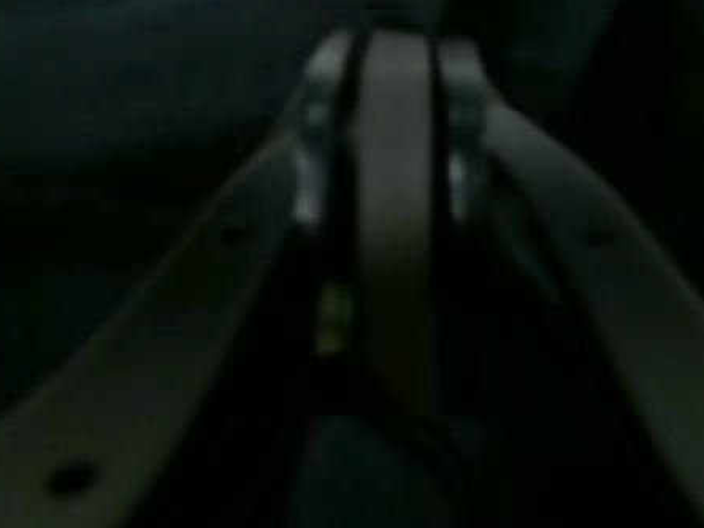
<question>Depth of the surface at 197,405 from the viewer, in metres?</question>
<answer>0.067 m</answer>
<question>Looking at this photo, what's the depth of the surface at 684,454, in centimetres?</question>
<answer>6.1 cm</answer>
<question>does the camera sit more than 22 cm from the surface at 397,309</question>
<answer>nope</answer>
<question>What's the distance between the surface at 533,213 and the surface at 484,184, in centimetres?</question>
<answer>0.9 cm</answer>
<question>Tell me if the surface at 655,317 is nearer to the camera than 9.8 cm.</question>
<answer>yep</answer>
